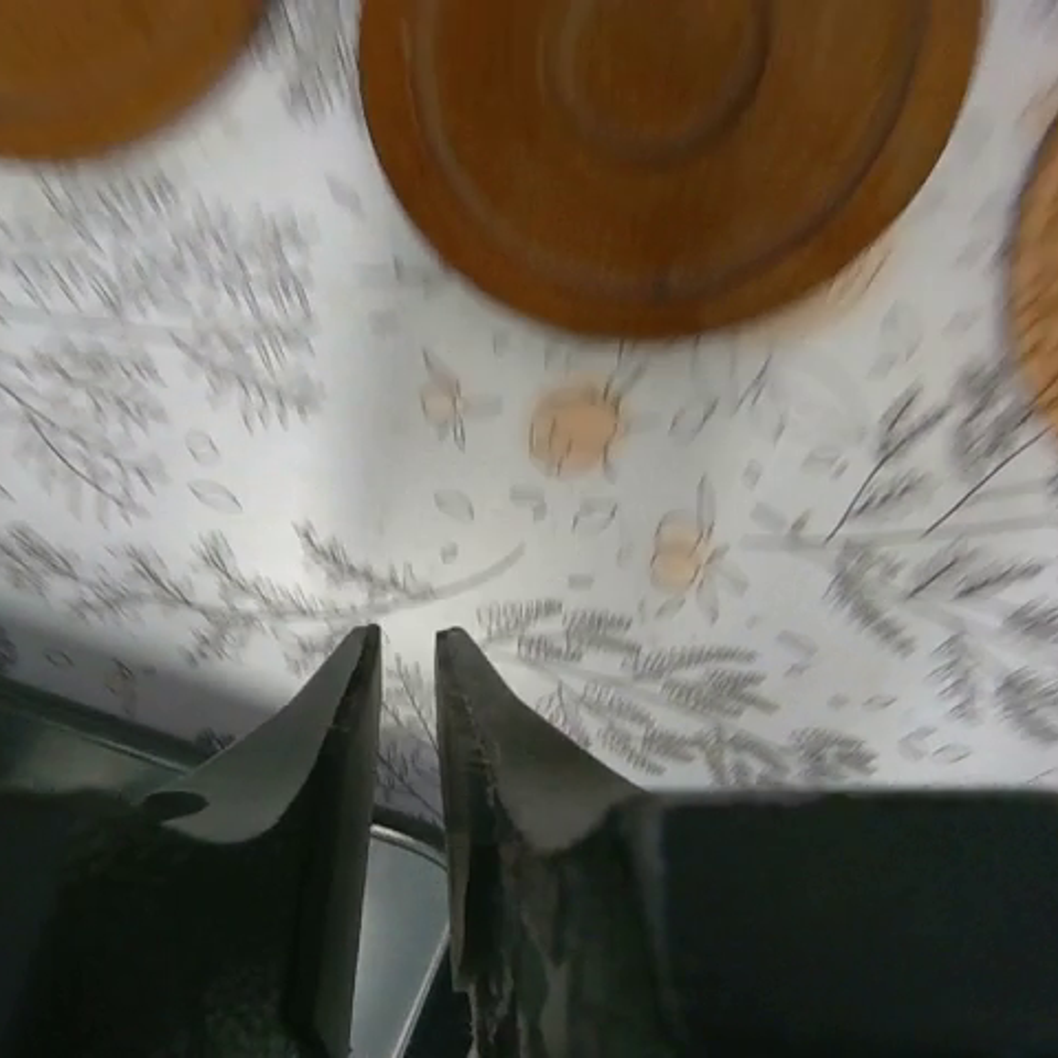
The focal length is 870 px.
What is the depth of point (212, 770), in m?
0.087
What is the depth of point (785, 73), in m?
0.154
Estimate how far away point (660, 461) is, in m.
0.185
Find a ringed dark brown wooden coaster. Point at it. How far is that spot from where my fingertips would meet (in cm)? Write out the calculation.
Where the fingertips would meet: at (407, 647), depth ≈ 14.9 cm
Ringed dark brown wooden coaster: at (635, 166), depth ≈ 16.2 cm
Ahead = object depth - fingertip depth = 16.2 - 14.9 = 1.3 cm
Right of the fingertips ≈ 4.3 cm
Down from the fingertips ≈ -8.9 cm
Distance = √(ahead² + right² + down²) = √(1.3² + 4.3² + (-8.9)²) = 10.0 cm
